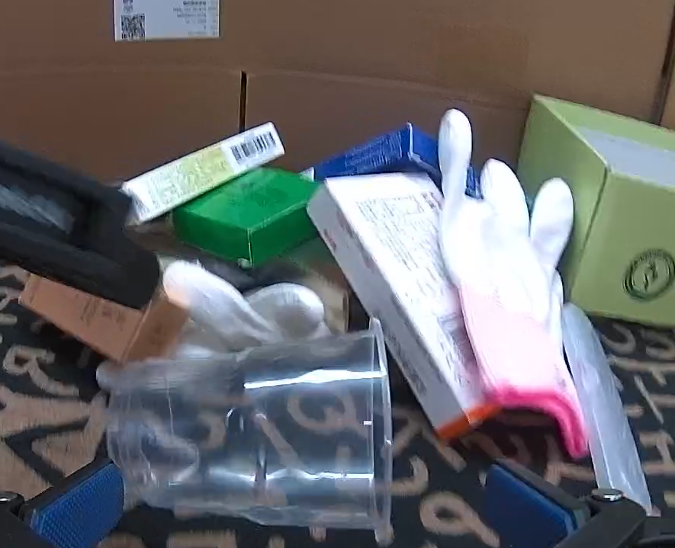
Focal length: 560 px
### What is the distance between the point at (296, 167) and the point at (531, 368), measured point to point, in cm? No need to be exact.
31 centimetres

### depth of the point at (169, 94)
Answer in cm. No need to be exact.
40 centimetres

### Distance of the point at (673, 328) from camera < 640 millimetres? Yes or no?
yes

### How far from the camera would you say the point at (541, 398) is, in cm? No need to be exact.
18 centimetres

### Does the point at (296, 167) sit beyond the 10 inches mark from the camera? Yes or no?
yes

